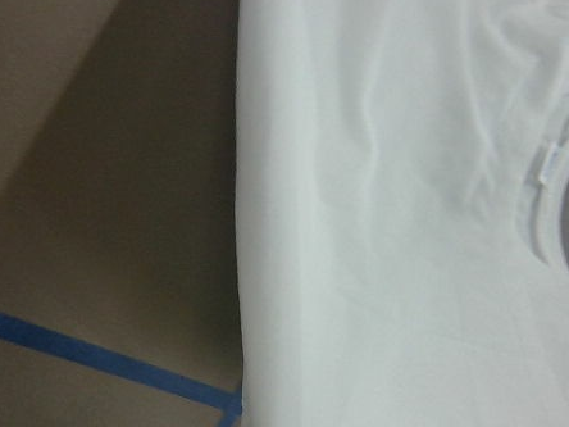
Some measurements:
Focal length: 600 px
point <110, 189> range from camera (millimeters) = 235
point <409, 21> depth value (millimeters) = 305
point <163, 144> depth from viewpoint (millimeters) = 245
point <544, 12> depth estimate (millimeters) = 378
measured depth of point <522, 27> (millimeters) = 368
lens-to-point <513, 51> distance (millimeters) = 365
point <110, 189> / point <409, 21> distance (millimeters) = 172
point <130, 219> observed depth (millimeters) = 242
